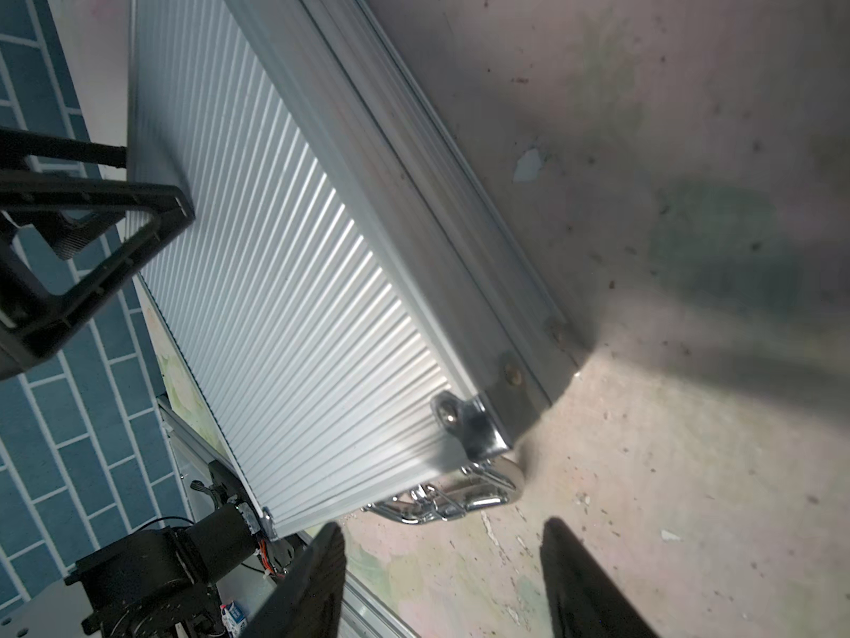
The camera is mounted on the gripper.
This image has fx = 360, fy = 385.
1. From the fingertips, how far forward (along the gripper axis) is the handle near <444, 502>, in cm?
7.4
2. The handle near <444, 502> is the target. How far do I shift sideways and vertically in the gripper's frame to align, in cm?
right 0.7 and down 8.3
